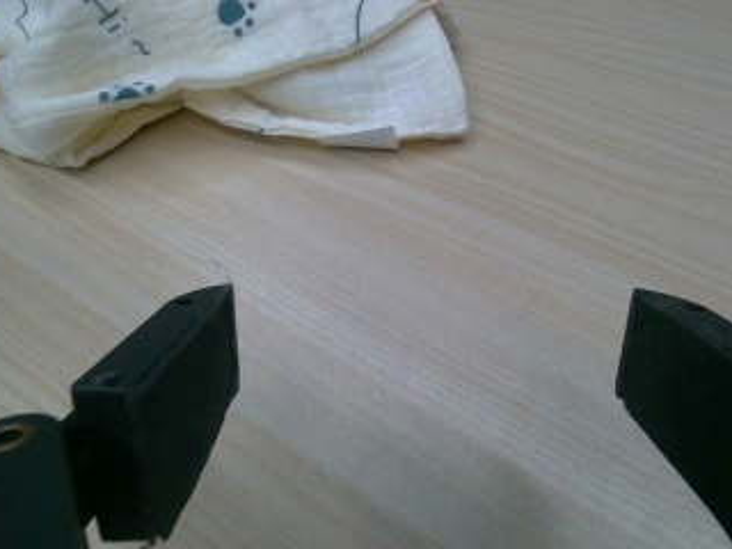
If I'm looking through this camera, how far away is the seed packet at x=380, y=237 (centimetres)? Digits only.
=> no seed packet in this image
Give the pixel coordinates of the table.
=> x=536, y=207
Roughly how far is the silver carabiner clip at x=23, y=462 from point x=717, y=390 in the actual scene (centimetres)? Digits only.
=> not visible
